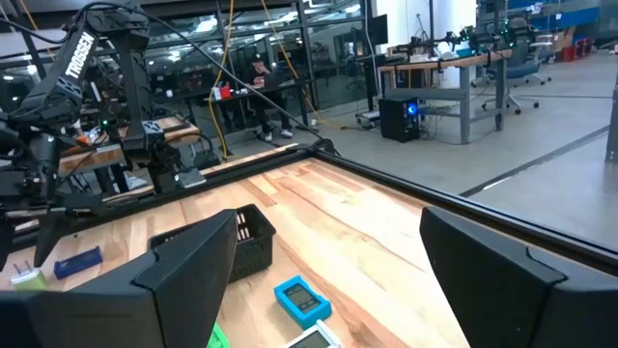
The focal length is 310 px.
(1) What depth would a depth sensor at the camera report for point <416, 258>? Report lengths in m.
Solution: Looking through the camera, point <416, 258> is about 0.4 m away.
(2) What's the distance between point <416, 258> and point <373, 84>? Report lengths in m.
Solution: The segment joining point <416, 258> and point <373, 84> has a length of 4.4 m.
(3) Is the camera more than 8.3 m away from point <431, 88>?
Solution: No
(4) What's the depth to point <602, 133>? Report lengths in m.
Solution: Looking through the camera, point <602, 133> is about 2.9 m away.
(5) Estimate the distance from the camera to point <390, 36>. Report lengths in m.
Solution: The picture puts point <390, 36> at a depth of 3.9 m.
